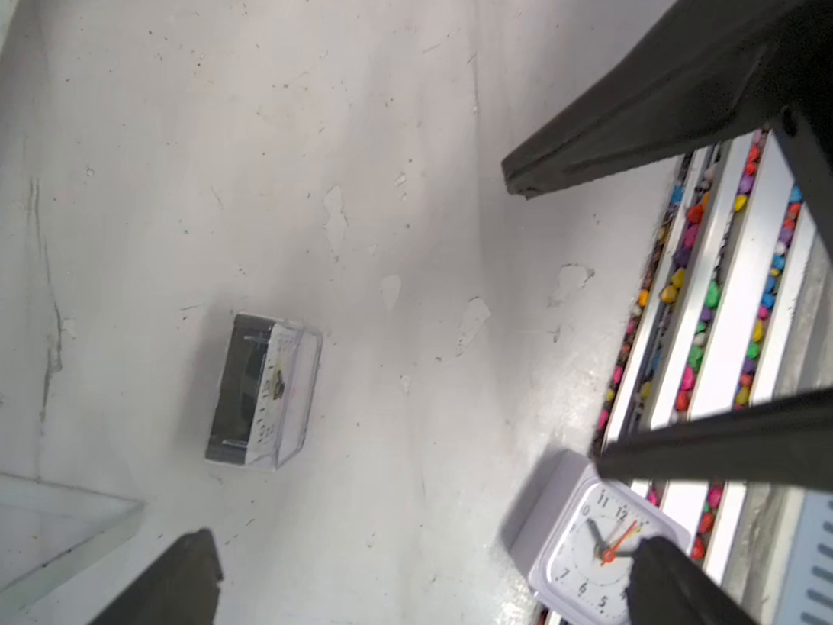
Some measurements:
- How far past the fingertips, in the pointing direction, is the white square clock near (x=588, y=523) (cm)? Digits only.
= 10.8
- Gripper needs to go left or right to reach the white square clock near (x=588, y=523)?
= right
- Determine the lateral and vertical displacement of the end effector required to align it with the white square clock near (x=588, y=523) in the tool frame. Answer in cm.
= right: 7.5, down: 12.4
